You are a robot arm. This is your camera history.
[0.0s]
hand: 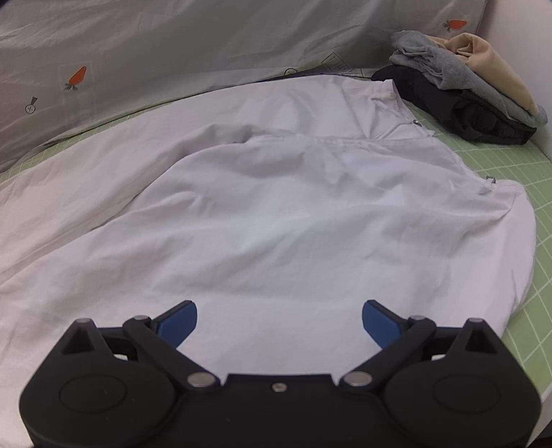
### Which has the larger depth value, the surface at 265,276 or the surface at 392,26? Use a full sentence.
Comparing the surface at 265,276 with the surface at 392,26, the object at greater depth is the surface at 392,26.

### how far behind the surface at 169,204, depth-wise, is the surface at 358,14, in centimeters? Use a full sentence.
Depth-wise, the surface at 358,14 exceeds the surface at 169,204 by 17.0 centimeters.

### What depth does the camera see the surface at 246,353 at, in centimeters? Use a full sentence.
In this image, the depth of the surface at 246,353 is roughly 17.1 centimeters.

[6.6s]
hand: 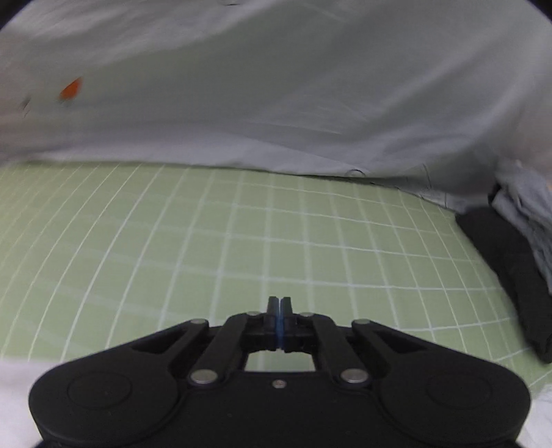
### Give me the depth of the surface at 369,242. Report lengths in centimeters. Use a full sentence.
The surface at 369,242 sits 26.6 centimeters from the camera.

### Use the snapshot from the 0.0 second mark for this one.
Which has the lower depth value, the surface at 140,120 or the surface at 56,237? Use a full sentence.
In the comparison between the surface at 140,120 and the surface at 56,237, the closer to the camera is the surface at 56,237.

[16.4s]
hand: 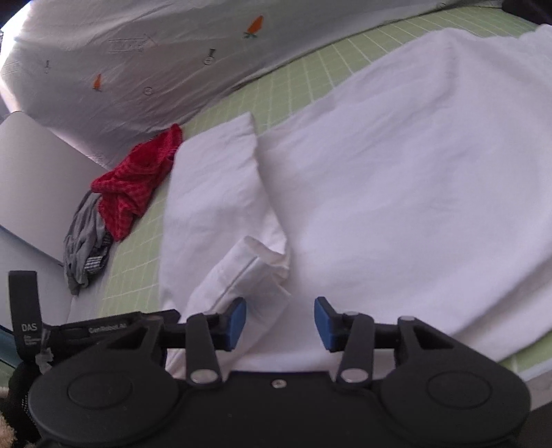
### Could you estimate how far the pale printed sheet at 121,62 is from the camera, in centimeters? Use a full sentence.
From the look of it, the pale printed sheet at 121,62 is 45.3 centimeters from the camera.

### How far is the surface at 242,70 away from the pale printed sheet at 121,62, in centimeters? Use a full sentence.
Going straight from the surface at 242,70 to the pale printed sheet at 121,62 covers 33.4 centimeters.

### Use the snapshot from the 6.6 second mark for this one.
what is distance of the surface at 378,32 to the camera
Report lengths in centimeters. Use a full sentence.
Measured from the camera, the surface at 378,32 is 20.7 centimeters away.

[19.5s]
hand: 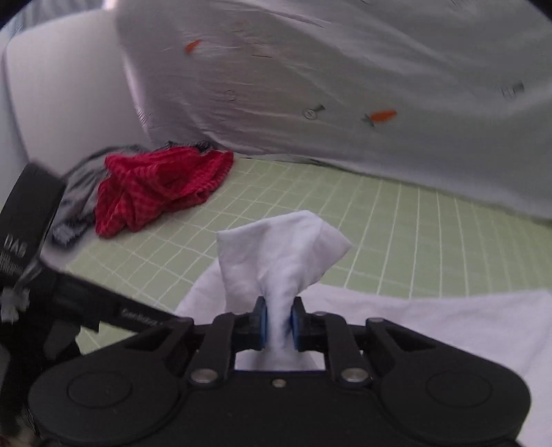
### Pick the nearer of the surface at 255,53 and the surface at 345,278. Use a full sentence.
When the surface at 255,53 and the surface at 345,278 are compared by distance to the camera, the closer is the surface at 345,278.

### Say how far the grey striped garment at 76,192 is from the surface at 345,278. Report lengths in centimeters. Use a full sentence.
distance from the grey striped garment at 76,192 to the surface at 345,278 is roughly 53.9 centimeters

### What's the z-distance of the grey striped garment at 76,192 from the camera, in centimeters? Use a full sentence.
The distance between the lens and the grey striped garment at 76,192 is 40.8 centimeters.

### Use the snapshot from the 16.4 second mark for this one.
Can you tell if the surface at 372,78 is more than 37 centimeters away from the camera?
no

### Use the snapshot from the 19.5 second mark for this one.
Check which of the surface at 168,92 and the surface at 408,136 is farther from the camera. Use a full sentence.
Of the surface at 168,92 and the surface at 408,136, the one sitting further away is the surface at 168,92.

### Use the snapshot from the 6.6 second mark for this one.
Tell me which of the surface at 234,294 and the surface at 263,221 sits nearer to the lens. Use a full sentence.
Between the surface at 234,294 and the surface at 263,221, the lens is nearest to the surface at 234,294.

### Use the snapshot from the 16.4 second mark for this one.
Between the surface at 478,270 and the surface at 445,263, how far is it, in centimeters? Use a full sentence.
In the real scene, the surface at 445,263 and the surface at 478,270 are separated by 2.4 centimeters, point to point.

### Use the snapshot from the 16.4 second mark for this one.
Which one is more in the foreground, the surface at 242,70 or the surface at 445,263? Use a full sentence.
Between the surface at 242,70 and the surface at 445,263, the lens is nearest to the surface at 445,263.

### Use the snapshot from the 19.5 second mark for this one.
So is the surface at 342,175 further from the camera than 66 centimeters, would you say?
no

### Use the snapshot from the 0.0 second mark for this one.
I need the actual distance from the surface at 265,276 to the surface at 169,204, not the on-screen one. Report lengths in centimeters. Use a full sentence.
The estimated distance from the surface at 169,204 to the surface at 265,276 is 11.2 centimeters.

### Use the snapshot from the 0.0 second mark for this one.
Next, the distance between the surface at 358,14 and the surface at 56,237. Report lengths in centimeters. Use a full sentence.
The surface at 56,237 lies at a distance from the surface at 358,14 of about 62.7 centimeters.

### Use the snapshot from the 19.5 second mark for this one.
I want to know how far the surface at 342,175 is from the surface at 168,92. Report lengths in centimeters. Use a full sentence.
A string stretched from the surface at 342,175 to the surface at 168,92 would measure 53.9 centimeters.

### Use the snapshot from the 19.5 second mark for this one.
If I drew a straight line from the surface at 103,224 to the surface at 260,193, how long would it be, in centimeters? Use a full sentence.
A straight line from the surface at 103,224 to the surface at 260,193 would be 30.5 centimeters long.

